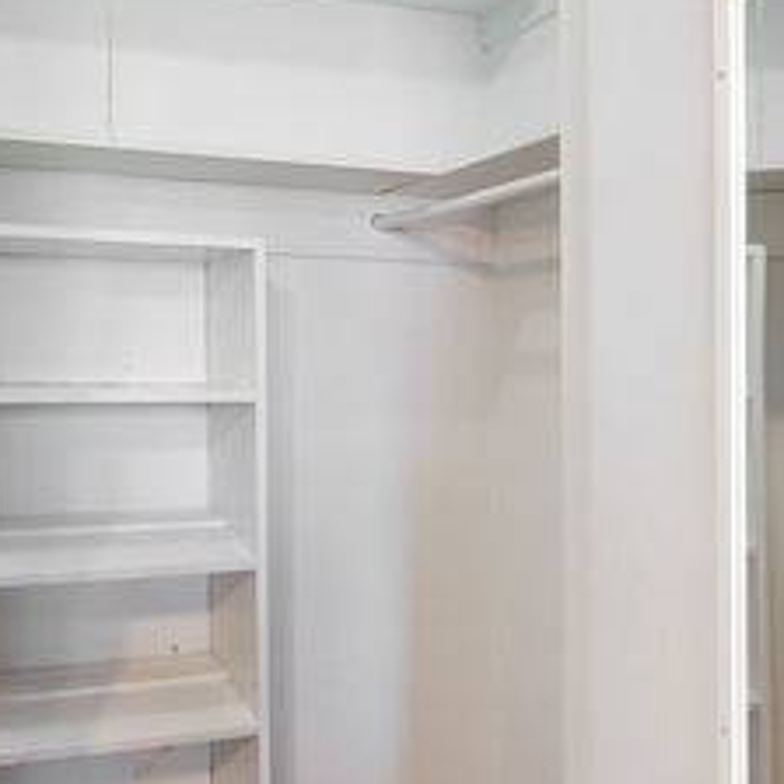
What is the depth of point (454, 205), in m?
2.06
